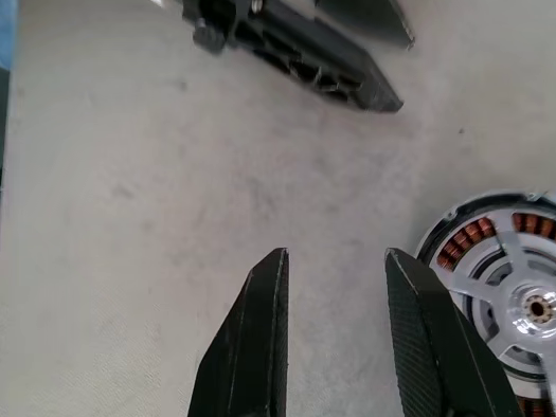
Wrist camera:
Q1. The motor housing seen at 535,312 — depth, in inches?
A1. 5.3 in

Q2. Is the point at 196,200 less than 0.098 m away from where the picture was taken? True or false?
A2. false

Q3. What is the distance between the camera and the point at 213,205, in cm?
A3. 20.0 cm

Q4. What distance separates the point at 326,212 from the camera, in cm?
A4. 18.6 cm

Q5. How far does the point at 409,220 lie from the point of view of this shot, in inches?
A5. 7.0 in

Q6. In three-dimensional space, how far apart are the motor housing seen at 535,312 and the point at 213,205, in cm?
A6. 13.8 cm

